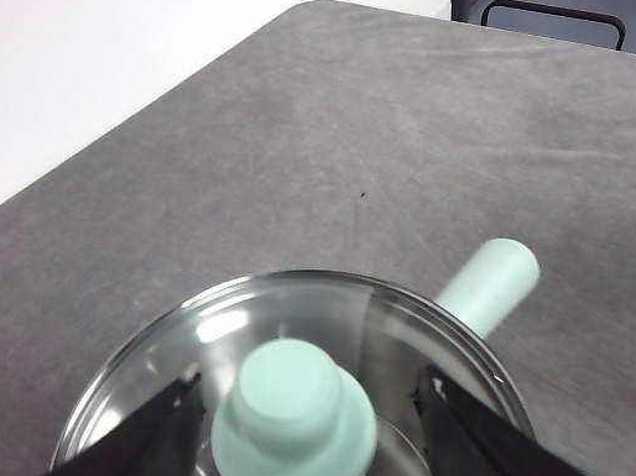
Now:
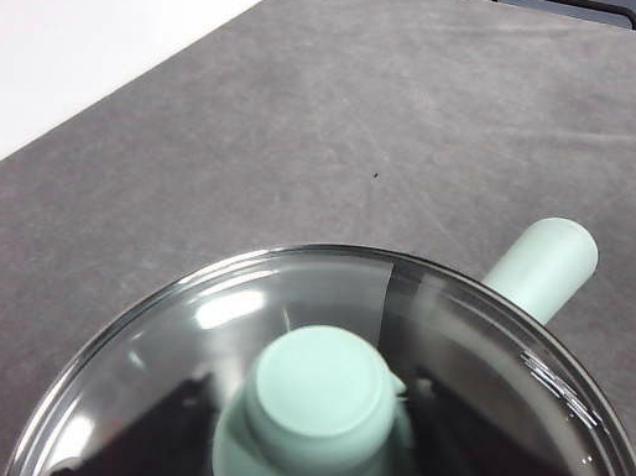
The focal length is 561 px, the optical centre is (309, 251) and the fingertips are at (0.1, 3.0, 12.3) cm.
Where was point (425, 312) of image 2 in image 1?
[385, 322]
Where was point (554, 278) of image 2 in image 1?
[500, 292]
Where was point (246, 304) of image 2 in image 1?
[239, 321]
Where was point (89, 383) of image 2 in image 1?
[115, 388]
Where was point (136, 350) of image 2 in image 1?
[151, 360]
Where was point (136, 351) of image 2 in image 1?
[151, 361]
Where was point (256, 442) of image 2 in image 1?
[242, 425]
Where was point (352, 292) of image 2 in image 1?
[324, 308]
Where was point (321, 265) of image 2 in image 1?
[298, 286]
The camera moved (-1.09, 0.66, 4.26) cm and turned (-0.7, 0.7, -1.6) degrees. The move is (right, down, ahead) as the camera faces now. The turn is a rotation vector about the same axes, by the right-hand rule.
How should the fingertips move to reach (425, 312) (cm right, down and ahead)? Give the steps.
Match in image 1: (385, 322)
Lens distortion: small
Without the rotation = (385, 322) rotated by (0.7, -0.7, 1.6) degrees = (376, 317)
Parallax in x = 376 - 425 = -49 px
Pixels from centre = 376 - 309 = 67 px
Depth = (focal length * move right - pixels from centre * move ahead) / parallax = (561 * (-1.09) - 67 * 4.26) / (-49) = (-611.49 - 285.42) / (-49) = -896.91 / (-49) = 18.3 cm
Right of the camera = (x - centre x) * depth / focal length = (425 - 309) * 18.3 / 561 = 3.8 cm
Down from the camera = (y - centre y) * depth / focal length = (312 - 251) * 18.3 / 561 = 2.0 cm
Offset = (right, down, depth) - fingertips = (3.8, 2.0, 18.3) - (0.1, 3.0, 12.3) = (3.7, -1.0, 6.0) cm
Between the fingers? no
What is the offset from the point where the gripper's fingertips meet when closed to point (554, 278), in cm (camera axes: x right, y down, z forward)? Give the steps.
Match in image 1: (500, 292)
Lens distortion: small
Without the rotation = (500, 292) rotated by (0.7, -0.7, 1.6) degrees = (491, 290)
Parallax in x = 491 - 554 = -63 px
Pixels from centre = 491 - 309 = 182 px
Depth = (focal length * move right - pixels from centre * move ahead) / parallax = (561 * (-1.09) - 182 * 4.26) / (-63) = (-611.49 - 775.32) / (-63) = -1386.81 / (-63) = 22.0 cm
Right of the camera = (x - centre x) * depth / focal length = (554 - 309) * 22.0 / 561 = 9.6 cm
Down from the camera = (y - centre y) * depth / focal length = (278 - 251) * 22.0 / 561 = 1.1 cm
Offset = (right, down, depth) - fingertips = (9.6, 1.1, 22.0) - (0.1, 3.0, 12.3) = (9.5, -1.9, 9.7) cm
Between the fingers? no
